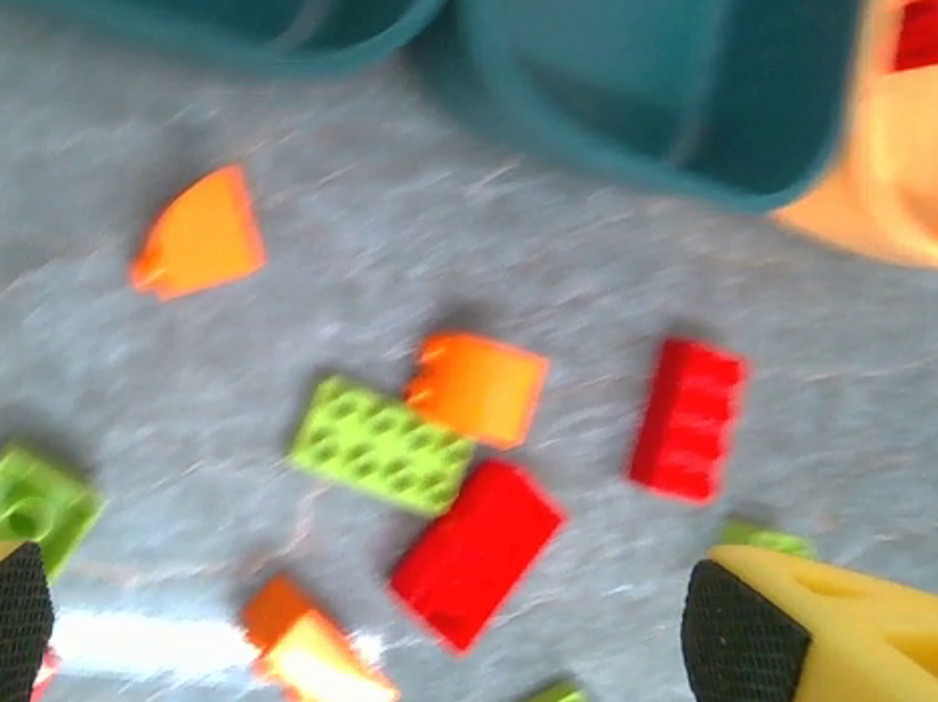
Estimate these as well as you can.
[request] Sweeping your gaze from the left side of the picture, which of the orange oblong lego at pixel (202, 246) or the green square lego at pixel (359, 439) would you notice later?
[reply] the green square lego
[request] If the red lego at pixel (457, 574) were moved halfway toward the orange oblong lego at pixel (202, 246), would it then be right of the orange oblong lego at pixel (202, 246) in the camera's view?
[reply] yes
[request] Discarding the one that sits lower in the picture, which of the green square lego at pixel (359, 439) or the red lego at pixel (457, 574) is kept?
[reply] the green square lego
